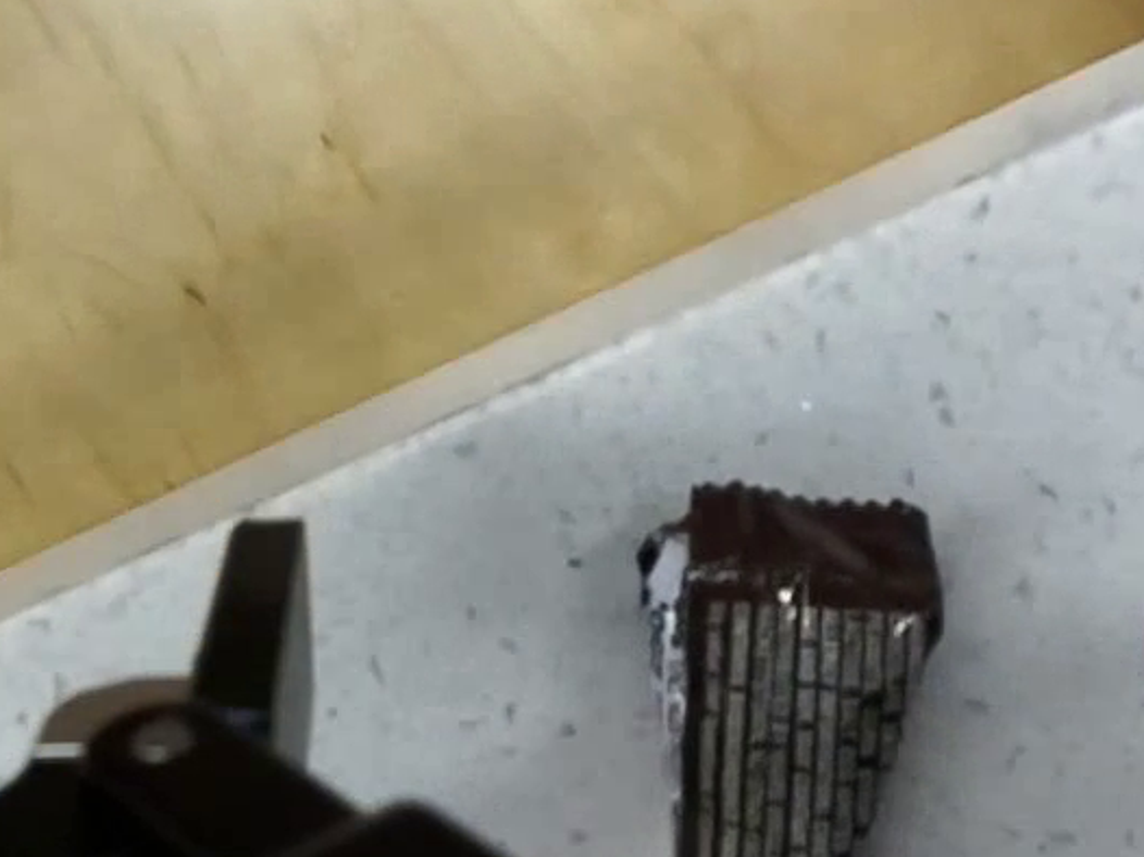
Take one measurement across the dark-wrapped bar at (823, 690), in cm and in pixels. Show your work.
True span ≈ 2.9 cm
Opposite edges: (663, 708), (916, 681)
Span in the image = √((916 − 663)² + (708 − 681)²) = 254 px
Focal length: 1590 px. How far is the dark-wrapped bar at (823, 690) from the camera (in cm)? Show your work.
Depth = focal length × true span / span in the image = 1590 × 2.9 / 254 = 18.2 cm
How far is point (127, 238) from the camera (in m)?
0.369
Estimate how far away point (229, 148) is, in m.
0.359
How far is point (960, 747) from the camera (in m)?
0.211
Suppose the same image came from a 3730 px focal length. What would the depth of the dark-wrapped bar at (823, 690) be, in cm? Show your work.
Depth = focal length × true span / span in the image = 3730 × 2.9 / 254 = 42.6 cm
